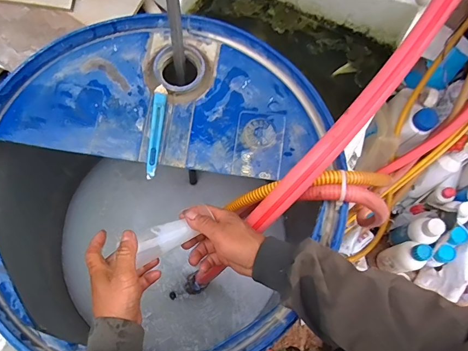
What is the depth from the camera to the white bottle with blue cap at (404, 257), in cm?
115.6
